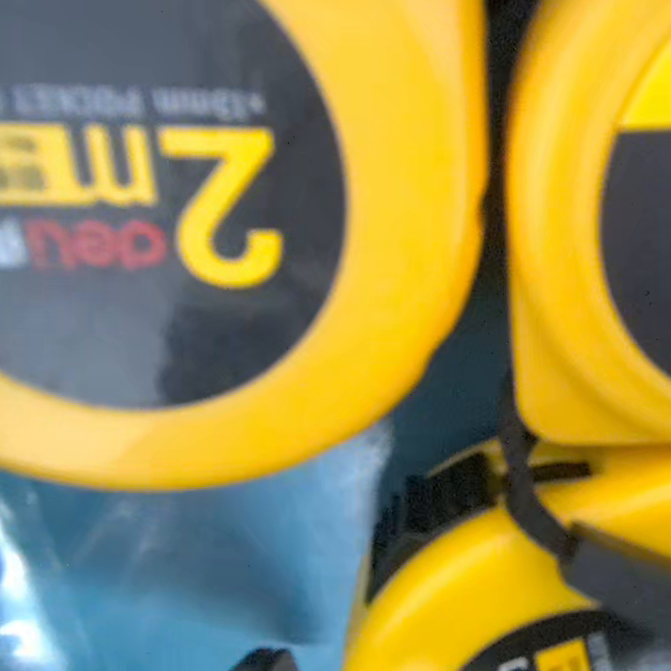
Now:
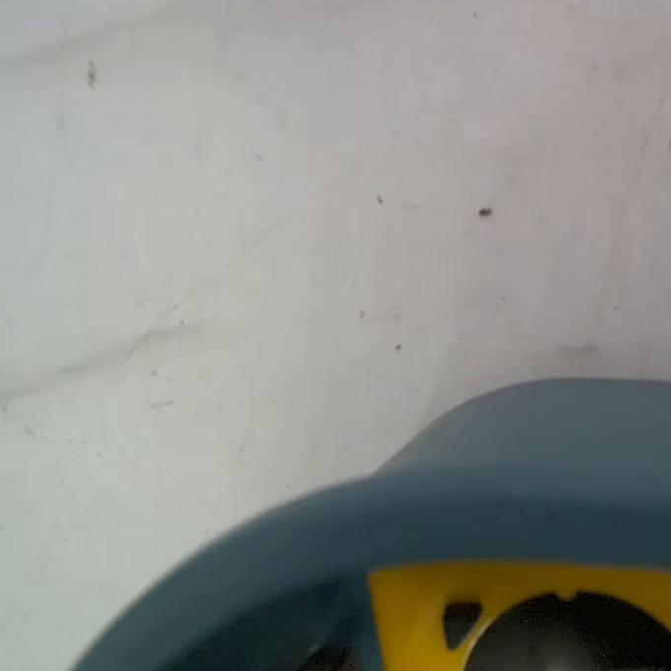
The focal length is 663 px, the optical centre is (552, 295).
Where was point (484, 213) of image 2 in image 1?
out of view
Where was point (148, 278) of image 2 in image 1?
out of view
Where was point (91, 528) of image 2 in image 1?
out of view
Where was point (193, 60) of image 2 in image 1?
out of view
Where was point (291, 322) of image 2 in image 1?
out of view
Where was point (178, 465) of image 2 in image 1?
out of view
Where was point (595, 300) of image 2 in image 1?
out of view
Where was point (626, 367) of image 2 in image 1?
out of view
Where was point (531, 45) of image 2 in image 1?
out of view
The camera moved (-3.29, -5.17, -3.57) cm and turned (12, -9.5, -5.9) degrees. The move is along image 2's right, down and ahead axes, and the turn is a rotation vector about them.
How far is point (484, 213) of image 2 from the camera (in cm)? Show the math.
Match in image 1: out of view, so can't triangulate
Depth ≈ 10.5 cm
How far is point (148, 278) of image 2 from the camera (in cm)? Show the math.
Match in image 1: out of view, so can't triangulate
Depth ≈ 11.2 cm
